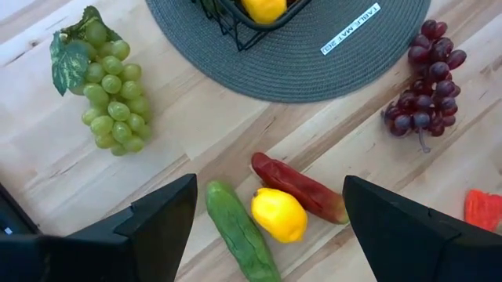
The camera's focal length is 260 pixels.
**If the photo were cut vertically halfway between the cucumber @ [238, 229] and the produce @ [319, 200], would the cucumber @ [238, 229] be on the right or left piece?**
left

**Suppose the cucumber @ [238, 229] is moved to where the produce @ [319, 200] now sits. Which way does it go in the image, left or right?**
right

